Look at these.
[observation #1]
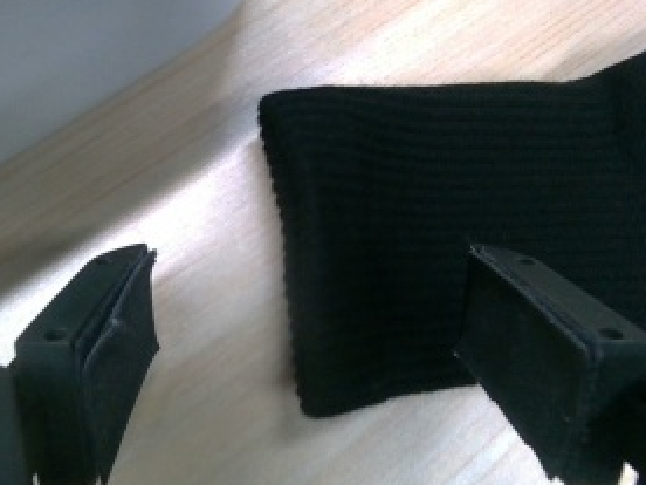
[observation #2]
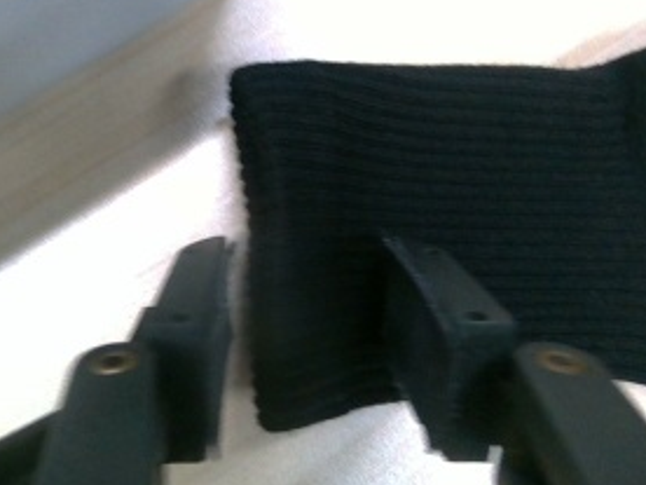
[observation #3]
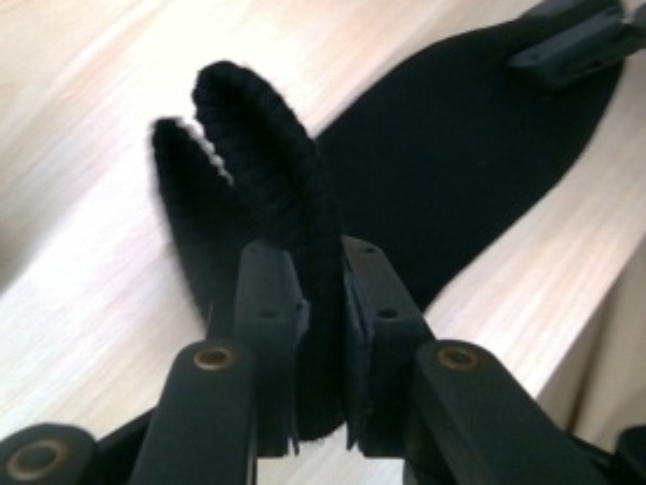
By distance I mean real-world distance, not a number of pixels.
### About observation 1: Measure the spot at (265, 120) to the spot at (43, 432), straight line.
approx. 0.087m

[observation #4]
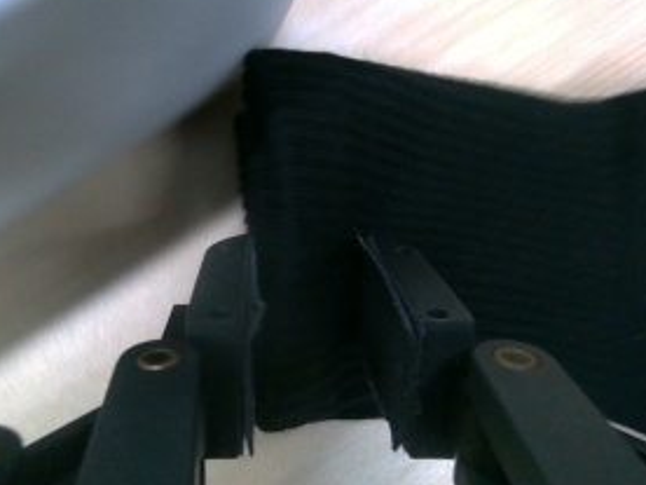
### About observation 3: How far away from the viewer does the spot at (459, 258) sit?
approx. 0.220m

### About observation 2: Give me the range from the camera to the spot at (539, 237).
approx. 0.110m

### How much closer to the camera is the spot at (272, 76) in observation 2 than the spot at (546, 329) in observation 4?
0.024m

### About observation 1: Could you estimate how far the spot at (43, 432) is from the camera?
approx. 0.063m

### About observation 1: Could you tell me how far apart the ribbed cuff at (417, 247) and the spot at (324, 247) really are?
approx. 0.024m

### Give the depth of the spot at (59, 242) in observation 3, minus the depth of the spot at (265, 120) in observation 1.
0.049m

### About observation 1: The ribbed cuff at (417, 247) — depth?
approx. 0.129m

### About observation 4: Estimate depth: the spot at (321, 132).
approx. 0.096m

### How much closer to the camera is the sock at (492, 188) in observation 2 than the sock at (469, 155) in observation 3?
0.120m

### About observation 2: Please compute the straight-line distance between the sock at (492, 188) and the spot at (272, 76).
approx. 0.049m

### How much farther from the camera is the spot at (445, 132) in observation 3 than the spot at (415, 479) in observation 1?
0.100m

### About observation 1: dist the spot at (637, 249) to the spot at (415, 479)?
approx. 0.086m

